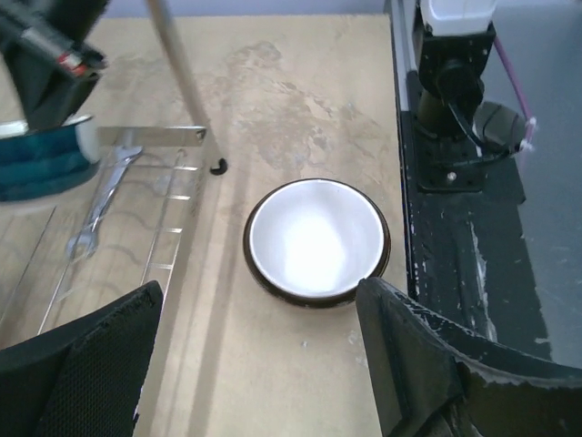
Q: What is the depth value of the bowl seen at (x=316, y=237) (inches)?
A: 15.3in.
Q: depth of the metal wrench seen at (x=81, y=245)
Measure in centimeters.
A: 43.3cm.
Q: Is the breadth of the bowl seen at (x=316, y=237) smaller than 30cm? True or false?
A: True.
